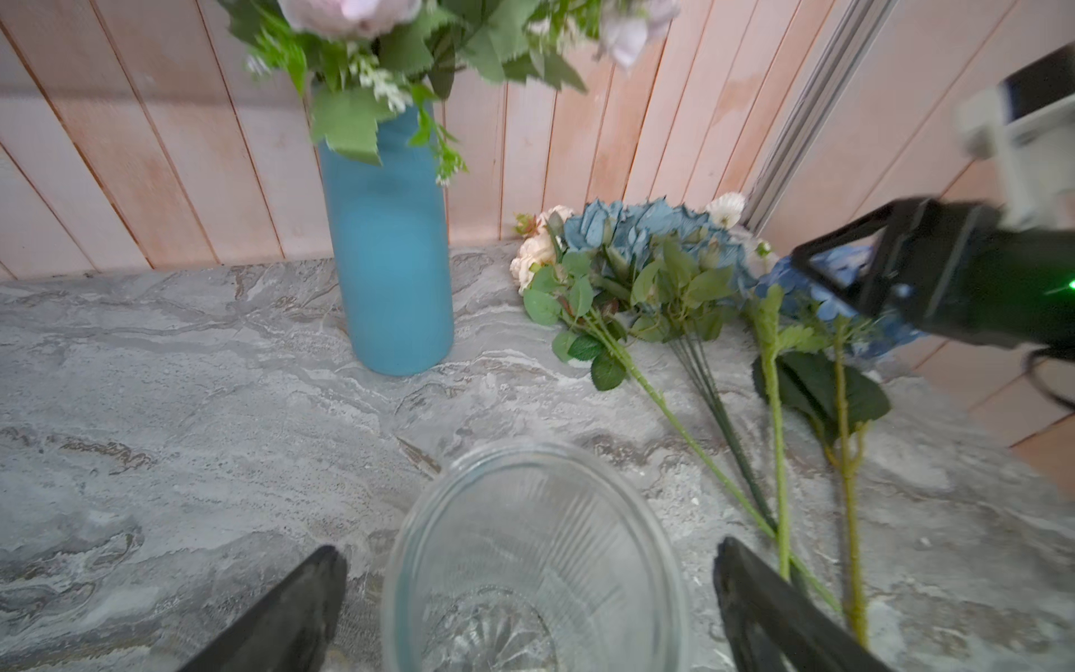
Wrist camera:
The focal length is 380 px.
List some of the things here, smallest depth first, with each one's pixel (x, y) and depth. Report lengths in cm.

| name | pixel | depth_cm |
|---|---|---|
| white artificial flower | [384, 85] | 14.5 |
| blue vase | [387, 222] | 26.0 |
| blue artificial flower | [633, 227] | 42.5 |
| white artificial flower | [538, 248] | 43.4 |
| white artificial flower | [725, 211] | 52.8 |

